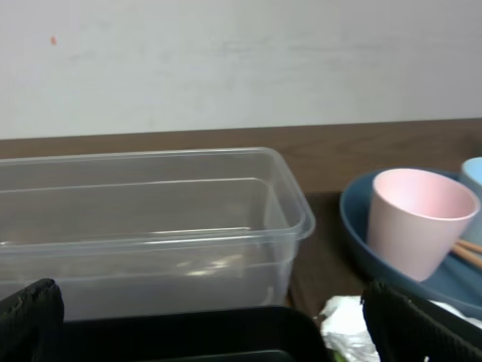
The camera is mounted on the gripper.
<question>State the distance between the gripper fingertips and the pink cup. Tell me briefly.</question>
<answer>28.0cm in a straight line.</answer>
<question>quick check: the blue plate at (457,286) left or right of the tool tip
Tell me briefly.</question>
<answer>Hmm, right.</answer>
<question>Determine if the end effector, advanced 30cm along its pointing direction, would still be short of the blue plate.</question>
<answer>No.</answer>
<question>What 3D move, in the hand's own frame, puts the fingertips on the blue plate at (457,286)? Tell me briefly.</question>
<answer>Go 22.2cm to the right, 14.0cm down and 14.9cm forward.</answer>
